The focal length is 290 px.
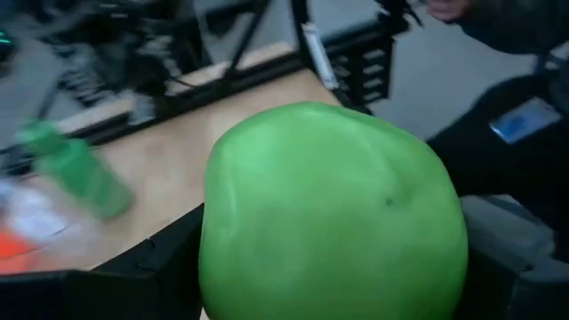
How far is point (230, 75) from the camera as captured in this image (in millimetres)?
661

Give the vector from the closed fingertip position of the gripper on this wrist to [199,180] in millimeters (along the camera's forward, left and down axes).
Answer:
(419, 170, 13)

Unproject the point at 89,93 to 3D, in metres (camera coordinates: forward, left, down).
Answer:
(0.440, 0.304, -0.107)

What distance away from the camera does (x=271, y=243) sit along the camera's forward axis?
2.44 inches

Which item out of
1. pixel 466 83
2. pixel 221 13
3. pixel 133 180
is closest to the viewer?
pixel 133 180

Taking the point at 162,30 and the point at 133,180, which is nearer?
the point at 162,30

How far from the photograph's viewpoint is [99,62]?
1.306 feet

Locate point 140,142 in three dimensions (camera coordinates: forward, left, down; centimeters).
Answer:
(63.5, 32.3, -4.5)

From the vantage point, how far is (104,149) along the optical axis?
2.115ft

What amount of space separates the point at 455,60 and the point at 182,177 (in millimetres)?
2038

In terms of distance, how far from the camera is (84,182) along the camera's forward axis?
438 mm

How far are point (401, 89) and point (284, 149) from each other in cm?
195.0

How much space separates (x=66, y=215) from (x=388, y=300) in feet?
1.736

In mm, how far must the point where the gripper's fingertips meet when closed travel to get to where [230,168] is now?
48

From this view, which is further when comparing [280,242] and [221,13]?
[221,13]

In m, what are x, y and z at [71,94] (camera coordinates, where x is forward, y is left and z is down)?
(0.436, 0.329, -0.105)

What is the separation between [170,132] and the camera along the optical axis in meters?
0.641

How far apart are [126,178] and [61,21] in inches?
11.35

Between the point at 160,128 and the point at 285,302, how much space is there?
0.671 meters

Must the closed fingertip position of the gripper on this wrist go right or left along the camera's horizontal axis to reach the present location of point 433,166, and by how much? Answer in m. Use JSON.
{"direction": "right", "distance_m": 0.027}

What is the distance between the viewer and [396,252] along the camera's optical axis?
6.1 centimetres

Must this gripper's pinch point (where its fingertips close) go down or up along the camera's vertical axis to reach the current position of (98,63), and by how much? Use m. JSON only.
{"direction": "up", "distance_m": 0.158}

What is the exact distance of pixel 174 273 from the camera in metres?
0.065

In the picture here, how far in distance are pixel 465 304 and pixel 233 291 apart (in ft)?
0.190

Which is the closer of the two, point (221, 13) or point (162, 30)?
point (162, 30)

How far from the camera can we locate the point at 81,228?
1.452ft

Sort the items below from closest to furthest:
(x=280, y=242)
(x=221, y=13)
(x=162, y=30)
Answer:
1. (x=280, y=242)
2. (x=162, y=30)
3. (x=221, y=13)
